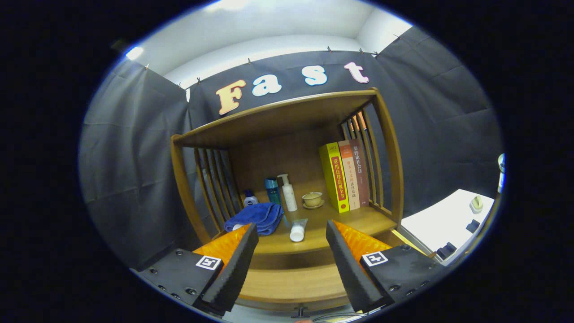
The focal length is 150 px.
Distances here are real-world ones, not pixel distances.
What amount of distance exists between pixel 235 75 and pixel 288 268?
1.472 m

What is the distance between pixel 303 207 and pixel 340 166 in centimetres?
28.5

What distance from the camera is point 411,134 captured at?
32.61 inches

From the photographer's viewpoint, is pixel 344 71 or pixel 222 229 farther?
pixel 344 71

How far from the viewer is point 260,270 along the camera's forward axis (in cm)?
38.8

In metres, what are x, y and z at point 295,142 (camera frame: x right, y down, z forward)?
(0.021, -0.125, 0.632)

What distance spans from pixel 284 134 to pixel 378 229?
1.741ft

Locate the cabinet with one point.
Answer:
(287, 134)

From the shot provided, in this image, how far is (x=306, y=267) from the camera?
0.386 meters

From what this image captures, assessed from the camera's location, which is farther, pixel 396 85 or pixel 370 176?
pixel 396 85

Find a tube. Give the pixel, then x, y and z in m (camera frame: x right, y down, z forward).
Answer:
[297,230], at (0.020, 0.195, 0.361)

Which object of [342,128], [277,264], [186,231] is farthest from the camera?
[186,231]

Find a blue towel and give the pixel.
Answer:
(255, 216)

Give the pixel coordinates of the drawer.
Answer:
(291, 282)

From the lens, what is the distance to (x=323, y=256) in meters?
0.431

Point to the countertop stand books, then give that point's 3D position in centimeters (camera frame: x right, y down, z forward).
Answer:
[344,175], at (17.8, 2.9, 46.1)

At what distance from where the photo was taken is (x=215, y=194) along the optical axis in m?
0.494

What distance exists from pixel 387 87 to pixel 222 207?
1.436 meters

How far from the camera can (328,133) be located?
0.616 meters

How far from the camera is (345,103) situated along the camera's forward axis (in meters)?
0.329

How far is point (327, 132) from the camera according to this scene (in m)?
0.616

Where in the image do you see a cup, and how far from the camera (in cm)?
[312, 198], 56.0 cm

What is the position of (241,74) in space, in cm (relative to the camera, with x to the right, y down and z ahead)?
(-40.6, -88.4, 93.3)
